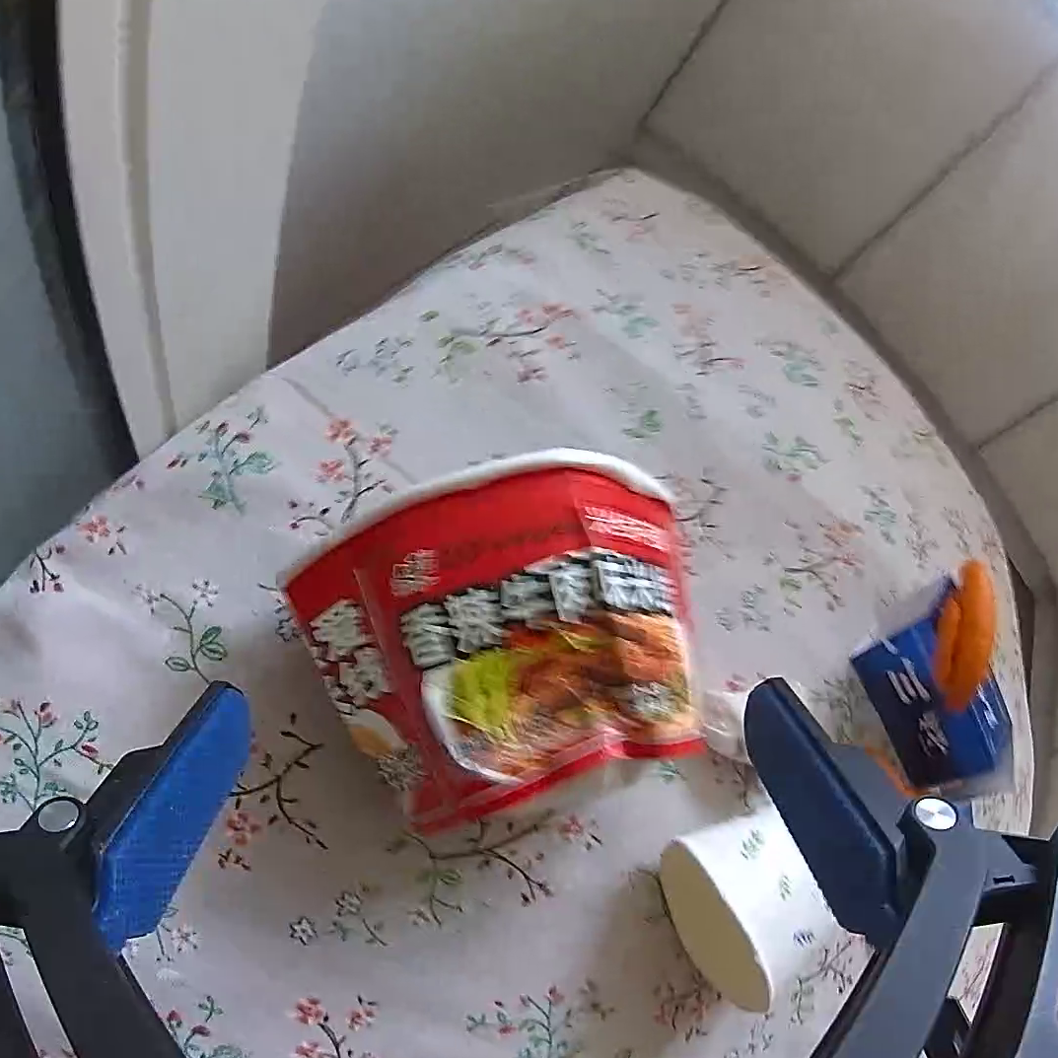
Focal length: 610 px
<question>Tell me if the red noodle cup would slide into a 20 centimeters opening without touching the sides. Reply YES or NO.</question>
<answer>YES.</answer>
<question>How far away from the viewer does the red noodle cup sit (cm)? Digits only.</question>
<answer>14.5</answer>
